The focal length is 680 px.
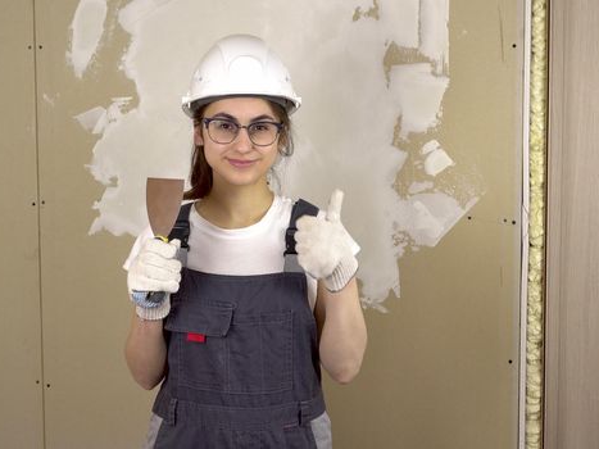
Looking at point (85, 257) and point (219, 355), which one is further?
point (85, 257)

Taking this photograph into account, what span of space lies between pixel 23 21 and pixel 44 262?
692 mm

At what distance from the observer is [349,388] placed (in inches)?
71.8

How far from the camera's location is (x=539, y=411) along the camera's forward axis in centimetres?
172

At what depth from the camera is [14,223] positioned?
195 cm

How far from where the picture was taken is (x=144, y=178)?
190cm

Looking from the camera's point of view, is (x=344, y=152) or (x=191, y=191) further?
(x=344, y=152)

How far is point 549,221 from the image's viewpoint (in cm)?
166

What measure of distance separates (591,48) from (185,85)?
1025mm

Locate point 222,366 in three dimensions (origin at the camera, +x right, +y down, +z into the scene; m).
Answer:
(-0.14, 0.25, 1.21)

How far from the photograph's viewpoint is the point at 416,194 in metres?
1.77

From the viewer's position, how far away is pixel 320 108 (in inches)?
71.0

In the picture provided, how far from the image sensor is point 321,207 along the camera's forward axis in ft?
6.03

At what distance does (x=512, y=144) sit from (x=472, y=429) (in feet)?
2.41

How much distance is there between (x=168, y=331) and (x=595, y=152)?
1042mm

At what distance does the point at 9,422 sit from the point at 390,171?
134cm

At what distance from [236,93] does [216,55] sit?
88mm

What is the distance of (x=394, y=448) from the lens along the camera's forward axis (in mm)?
1811

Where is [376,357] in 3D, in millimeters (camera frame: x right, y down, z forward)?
(204, 353, 1806)

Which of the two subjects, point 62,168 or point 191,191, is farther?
point 62,168

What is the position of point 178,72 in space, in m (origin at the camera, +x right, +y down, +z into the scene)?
(-0.33, -0.42, 1.86)
